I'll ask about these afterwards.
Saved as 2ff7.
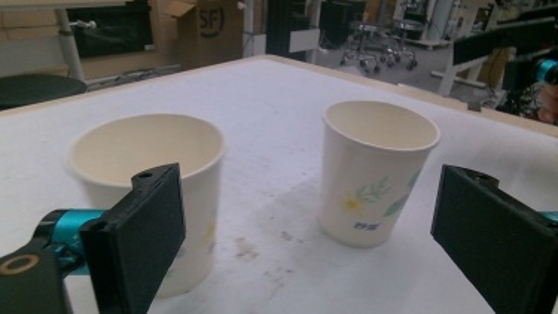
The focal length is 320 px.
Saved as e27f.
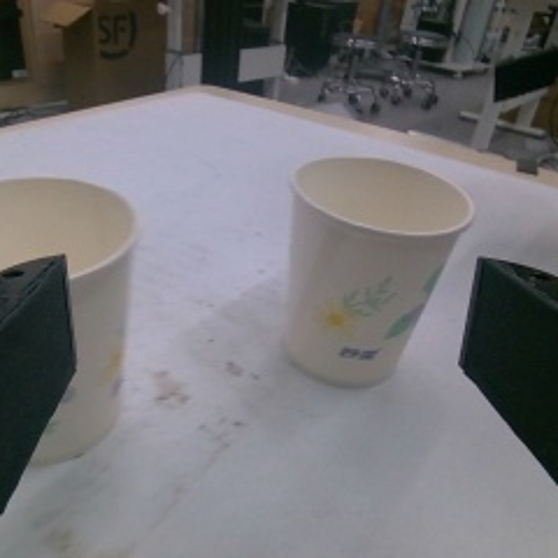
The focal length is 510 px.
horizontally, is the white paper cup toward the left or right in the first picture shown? right
